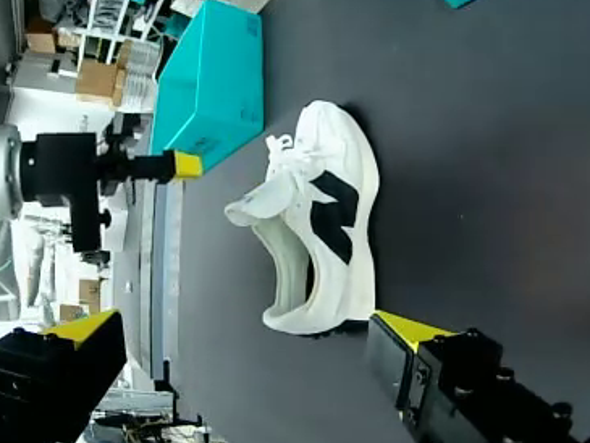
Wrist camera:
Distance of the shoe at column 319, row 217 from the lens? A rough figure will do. 14 inches
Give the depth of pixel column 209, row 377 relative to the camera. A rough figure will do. 30 inches
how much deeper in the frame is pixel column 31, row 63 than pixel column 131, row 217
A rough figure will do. 69 inches
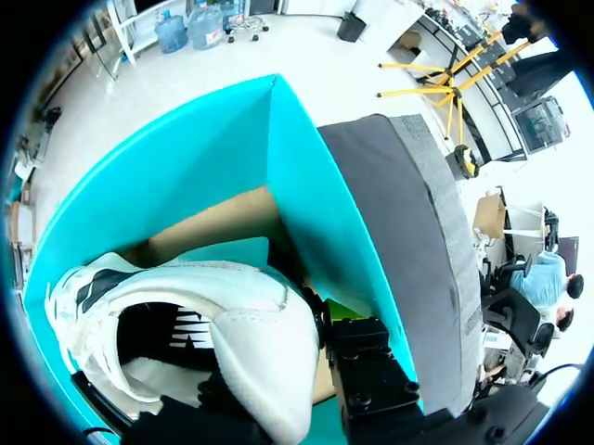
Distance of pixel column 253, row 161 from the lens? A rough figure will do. 5 inches
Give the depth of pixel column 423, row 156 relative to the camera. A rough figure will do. 10 inches
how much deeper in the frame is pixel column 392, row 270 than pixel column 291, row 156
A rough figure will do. 5 inches
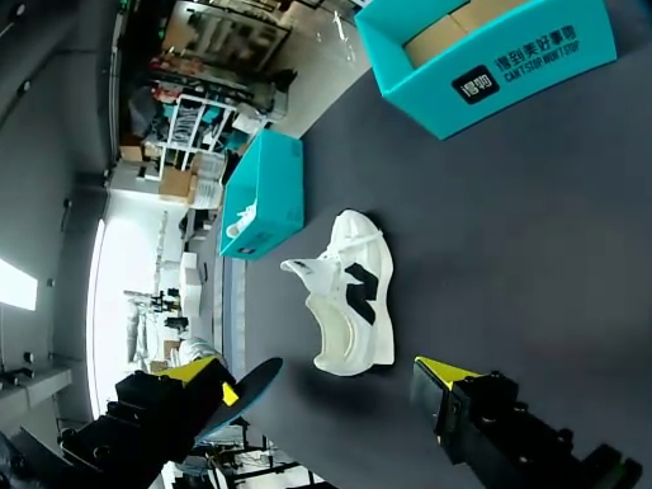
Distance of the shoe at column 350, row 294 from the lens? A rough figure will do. 16 inches
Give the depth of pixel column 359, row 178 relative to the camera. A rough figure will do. 21 inches
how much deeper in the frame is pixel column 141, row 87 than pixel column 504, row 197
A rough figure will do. 78 inches
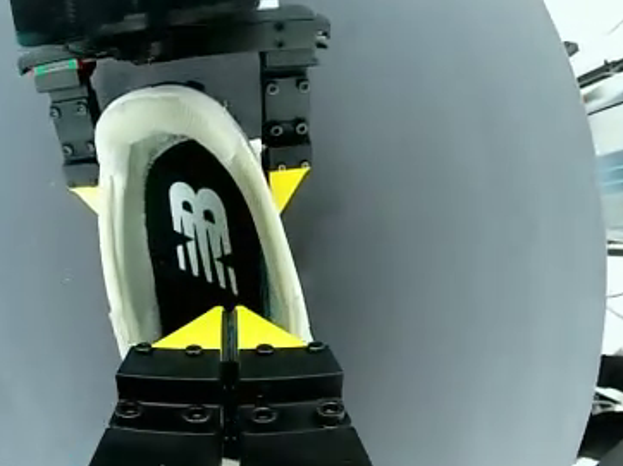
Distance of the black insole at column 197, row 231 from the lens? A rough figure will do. 7 inches
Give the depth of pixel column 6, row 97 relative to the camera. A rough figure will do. 7 inches
